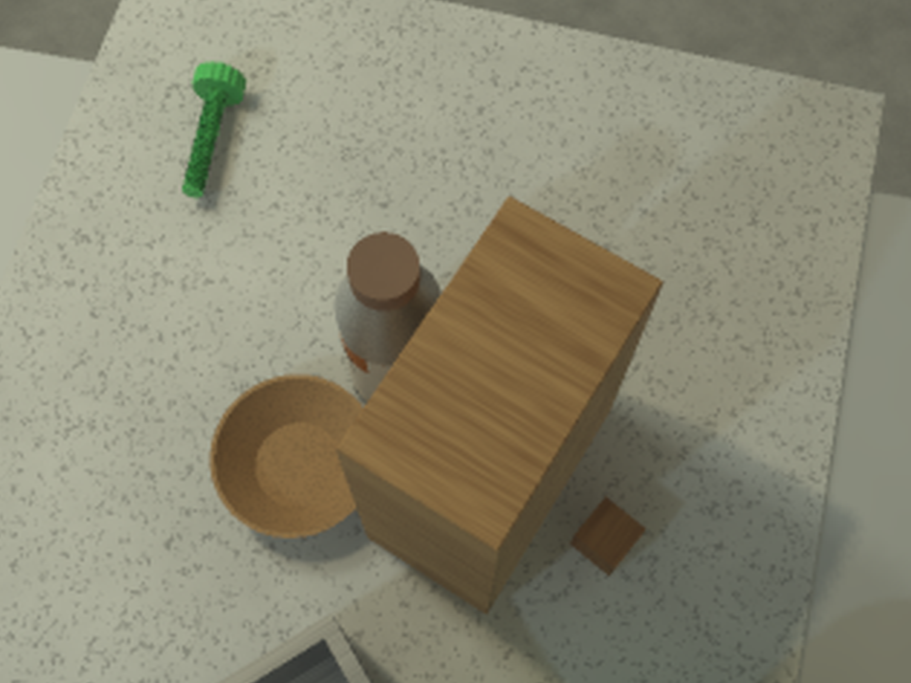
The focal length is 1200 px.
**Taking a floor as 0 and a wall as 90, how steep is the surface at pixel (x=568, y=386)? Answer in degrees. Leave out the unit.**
0

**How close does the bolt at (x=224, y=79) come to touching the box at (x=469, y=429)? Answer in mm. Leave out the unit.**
175

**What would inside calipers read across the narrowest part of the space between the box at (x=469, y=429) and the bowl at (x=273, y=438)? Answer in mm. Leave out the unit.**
9

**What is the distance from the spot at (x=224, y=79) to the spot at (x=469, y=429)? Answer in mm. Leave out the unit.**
308

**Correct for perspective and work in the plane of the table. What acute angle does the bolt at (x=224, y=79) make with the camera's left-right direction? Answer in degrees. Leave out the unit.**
82

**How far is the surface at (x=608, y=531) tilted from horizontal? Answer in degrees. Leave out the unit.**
0

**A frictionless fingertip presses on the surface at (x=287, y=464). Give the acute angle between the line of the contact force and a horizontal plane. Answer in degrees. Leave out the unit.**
90

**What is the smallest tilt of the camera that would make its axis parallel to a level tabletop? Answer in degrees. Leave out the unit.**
70

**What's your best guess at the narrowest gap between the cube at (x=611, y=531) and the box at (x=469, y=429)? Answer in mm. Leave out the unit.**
17

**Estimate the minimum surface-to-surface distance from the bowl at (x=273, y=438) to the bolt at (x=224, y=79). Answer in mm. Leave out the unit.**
116

